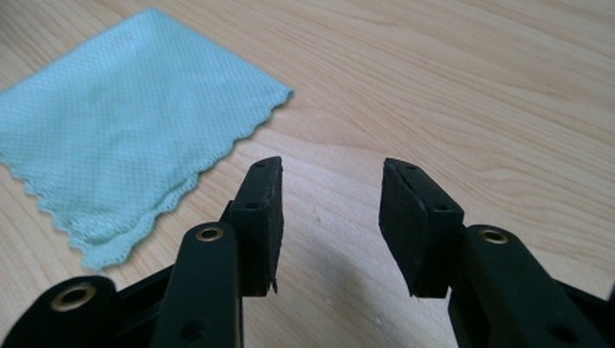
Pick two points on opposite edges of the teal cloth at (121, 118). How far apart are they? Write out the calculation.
True size ≈ 13.0 cm
Opposite edges: (38, 200), (204, 38)
Apparent size = √((204 − 38)² + (200 − 38)²) = 232 px
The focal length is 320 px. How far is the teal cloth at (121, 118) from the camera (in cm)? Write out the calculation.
Depth = focal length × true size ÷ apparent size = 320 × 13.0 ÷ 232 = 17.9 cm
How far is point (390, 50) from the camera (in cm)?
20.3
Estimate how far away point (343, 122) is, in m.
0.17
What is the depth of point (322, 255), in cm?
13.2
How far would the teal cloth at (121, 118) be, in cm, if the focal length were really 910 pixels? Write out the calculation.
Depth = focal length × true size ÷ apparent size = 910 × 13.0 ÷ 232 = 51.0 cm
